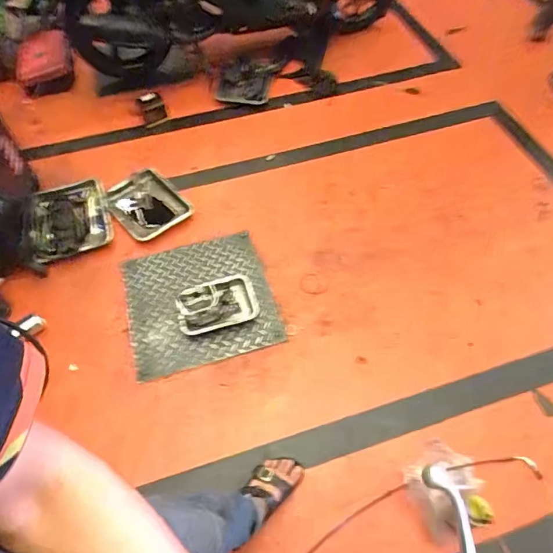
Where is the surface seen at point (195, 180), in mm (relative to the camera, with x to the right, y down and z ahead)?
(-383, -455, 2045)

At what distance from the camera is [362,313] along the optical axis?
152.5 centimetres

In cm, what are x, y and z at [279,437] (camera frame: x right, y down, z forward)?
(1.0, 49.3, 132.2)

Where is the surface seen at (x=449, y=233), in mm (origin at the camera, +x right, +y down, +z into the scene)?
(723, -181, 1809)

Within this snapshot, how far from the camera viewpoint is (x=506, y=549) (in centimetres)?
116.9

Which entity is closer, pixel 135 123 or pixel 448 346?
pixel 448 346

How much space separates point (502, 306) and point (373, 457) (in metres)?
0.777

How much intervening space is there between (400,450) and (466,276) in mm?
739

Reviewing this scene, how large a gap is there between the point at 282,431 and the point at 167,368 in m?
0.430

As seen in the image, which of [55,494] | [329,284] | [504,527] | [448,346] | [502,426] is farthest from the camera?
[329,284]

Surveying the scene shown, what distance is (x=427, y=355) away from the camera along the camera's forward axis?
1449 millimetres

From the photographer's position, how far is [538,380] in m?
1.443

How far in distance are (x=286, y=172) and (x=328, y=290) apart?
65.2 cm

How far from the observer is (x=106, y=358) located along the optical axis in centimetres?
145.6

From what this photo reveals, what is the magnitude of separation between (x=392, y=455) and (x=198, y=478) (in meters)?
0.569

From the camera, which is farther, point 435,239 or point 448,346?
point 435,239

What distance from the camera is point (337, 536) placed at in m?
1.172

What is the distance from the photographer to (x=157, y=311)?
5.157 ft

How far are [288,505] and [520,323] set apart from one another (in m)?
1.038

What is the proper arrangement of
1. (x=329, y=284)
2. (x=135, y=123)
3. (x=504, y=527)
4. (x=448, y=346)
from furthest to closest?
(x=135, y=123)
(x=329, y=284)
(x=448, y=346)
(x=504, y=527)

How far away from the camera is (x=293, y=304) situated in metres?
1.570

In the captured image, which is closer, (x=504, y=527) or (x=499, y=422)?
(x=504, y=527)

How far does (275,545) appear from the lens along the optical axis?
1135mm
